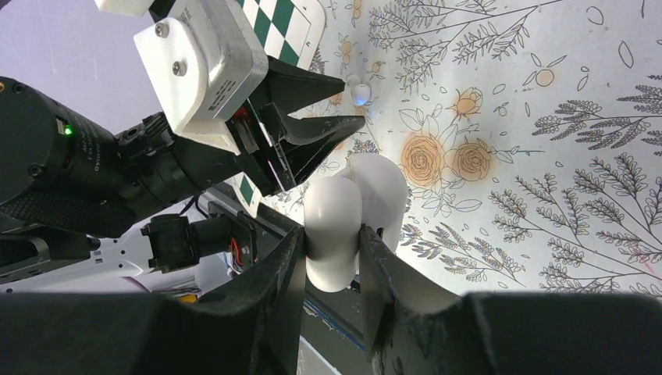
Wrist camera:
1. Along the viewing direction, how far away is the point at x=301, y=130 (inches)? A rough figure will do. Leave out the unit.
9
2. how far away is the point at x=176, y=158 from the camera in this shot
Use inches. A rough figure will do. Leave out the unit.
8
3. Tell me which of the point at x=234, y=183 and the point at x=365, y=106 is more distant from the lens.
point at x=234, y=183
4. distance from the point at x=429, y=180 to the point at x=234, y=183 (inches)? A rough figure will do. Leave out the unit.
15
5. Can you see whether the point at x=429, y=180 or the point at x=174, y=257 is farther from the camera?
point at x=174, y=257
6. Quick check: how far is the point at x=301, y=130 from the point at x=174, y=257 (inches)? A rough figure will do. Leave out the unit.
15
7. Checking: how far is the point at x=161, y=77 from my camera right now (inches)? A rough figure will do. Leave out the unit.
5
